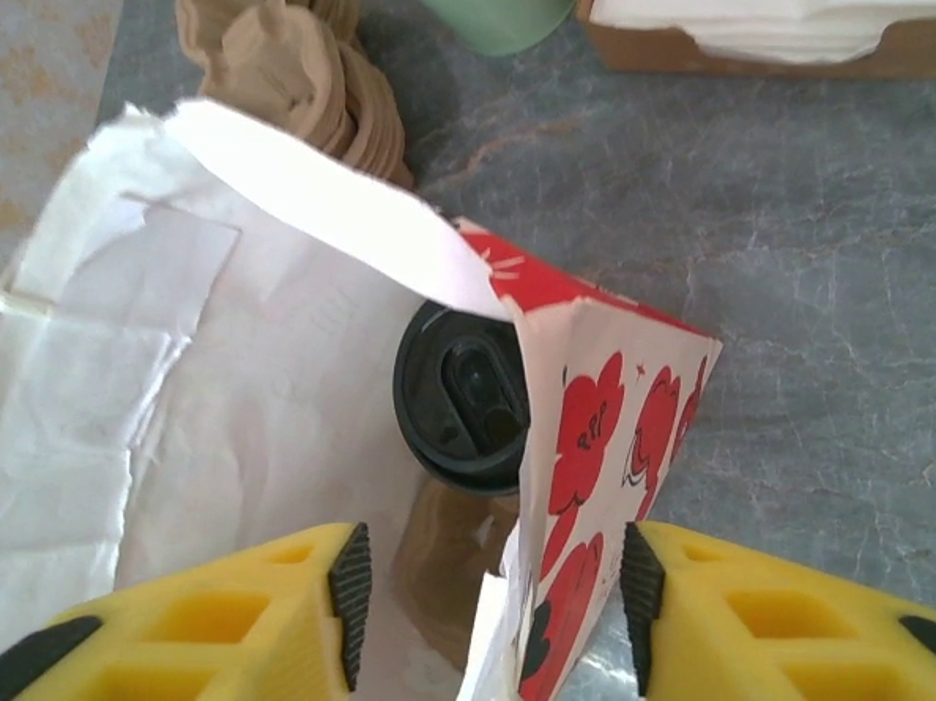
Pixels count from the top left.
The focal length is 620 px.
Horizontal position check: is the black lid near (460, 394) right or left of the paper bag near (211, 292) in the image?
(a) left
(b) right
(b)
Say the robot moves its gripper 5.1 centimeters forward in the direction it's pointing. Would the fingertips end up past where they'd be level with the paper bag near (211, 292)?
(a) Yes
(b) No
(b)
